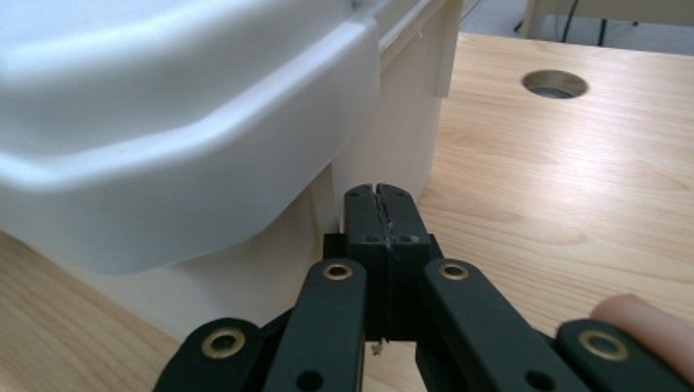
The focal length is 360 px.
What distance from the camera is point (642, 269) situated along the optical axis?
17.0 cm

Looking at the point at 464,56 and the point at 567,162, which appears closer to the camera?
the point at 567,162

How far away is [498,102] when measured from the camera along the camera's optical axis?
0.923ft

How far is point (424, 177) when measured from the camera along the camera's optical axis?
213 millimetres

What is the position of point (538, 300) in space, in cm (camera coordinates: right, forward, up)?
(8.8, 16.4, -4.8)

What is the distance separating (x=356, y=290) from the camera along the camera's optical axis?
0.07 meters

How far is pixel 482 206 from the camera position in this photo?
20.7 cm

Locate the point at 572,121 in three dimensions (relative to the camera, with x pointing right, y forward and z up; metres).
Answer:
(0.162, 0.256, 0.054)

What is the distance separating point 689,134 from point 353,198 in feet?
0.86

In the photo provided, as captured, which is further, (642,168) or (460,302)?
(642,168)

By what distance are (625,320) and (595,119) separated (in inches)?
9.72

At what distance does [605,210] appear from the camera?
7.75 inches

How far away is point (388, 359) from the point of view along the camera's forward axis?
15.0cm

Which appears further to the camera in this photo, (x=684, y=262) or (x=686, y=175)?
(x=686, y=175)

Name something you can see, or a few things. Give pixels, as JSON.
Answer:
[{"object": "overhanging lid", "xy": [162, 122]}]

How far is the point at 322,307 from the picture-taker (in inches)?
2.45

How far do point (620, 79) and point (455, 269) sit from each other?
0.31 metres

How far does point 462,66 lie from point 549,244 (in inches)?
8.01
